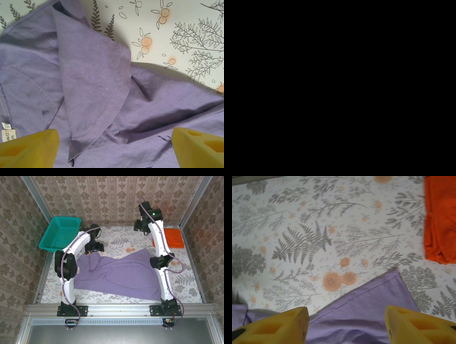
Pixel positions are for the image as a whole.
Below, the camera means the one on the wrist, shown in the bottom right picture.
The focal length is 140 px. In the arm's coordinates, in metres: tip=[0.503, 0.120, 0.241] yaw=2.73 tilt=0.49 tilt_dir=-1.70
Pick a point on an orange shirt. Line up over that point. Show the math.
Orange shirt: pixel (439, 217)
Where the gripper would land: (359, 278)
Gap right in the image ≈ 0.163 m
Gap up in the image ≈ 0.122 m
Image right, in the arm's axes = (cos(yaw), sin(yaw)) = (cos(2.73), sin(2.73)) = (-0.916, 0.400)
Image up, in the arm's axes = (-sin(yaw), cos(yaw)) = (-0.400, -0.916)
Move = gap right × image right + gap up × image up = 0.163 × (-0.916, 0.400) + 0.122 × (-0.400, -0.916) = (-0.198, -0.047) m
Goal = tip + move = (0.503, 0.120) + (-0.198, -0.047) = (0.305, 0.073) m
Length of the move = √((-0.198)² + (-0.047)²) = 0.204 m
Lined up before moving (within 0.02 m)? 0.204 ≥ 0.02, so no
